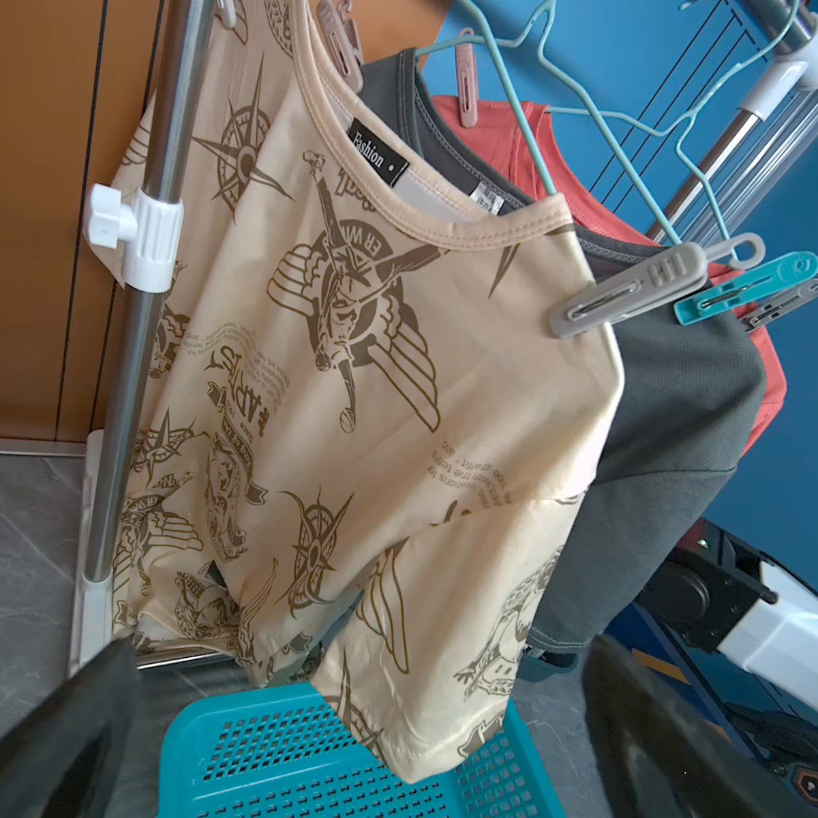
Checking alignment with the grey shirt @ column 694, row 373: does the arm go left or right? right
How far do the fingertips need to slide left or right to match up with the grey plastic clothespin @ column 667, row 277 in millimetres? right 108
Does the TCP fall short of the grey shirt after 98 mm along its heading? yep
How deep is the grey plastic clothespin @ column 667, row 277 relative to the fingertips, in the gripper's pointing direction in millimetres? Leave out the unit. 102
How much up-down offset separates the grey plastic clothespin @ column 667, row 277 from the TCP's approach line in the tool frame in millimetres? up 51
